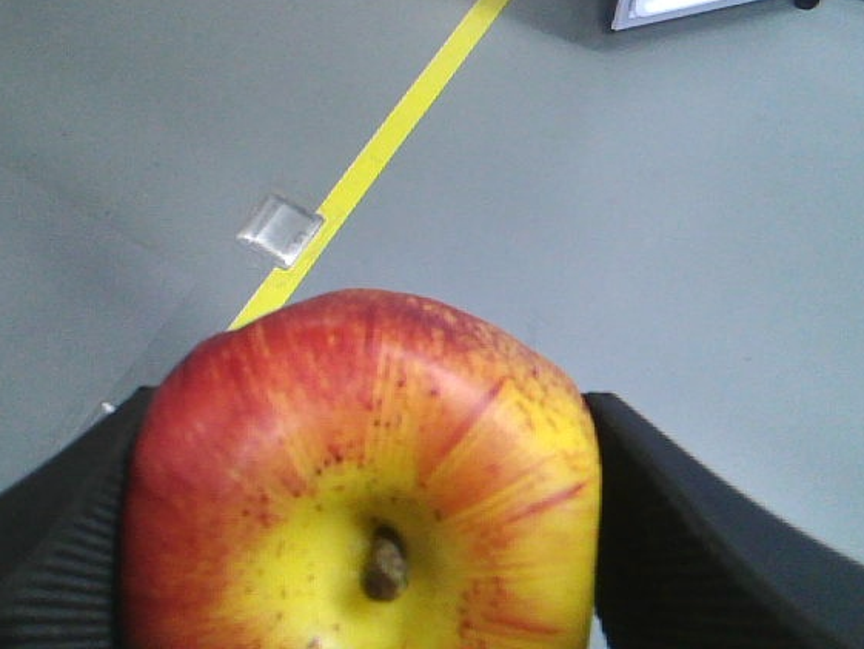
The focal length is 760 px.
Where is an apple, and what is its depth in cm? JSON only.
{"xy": [362, 472], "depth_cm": 10.1}
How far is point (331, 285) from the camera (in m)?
1.242
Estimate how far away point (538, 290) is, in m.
1.195
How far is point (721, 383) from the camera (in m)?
1.098
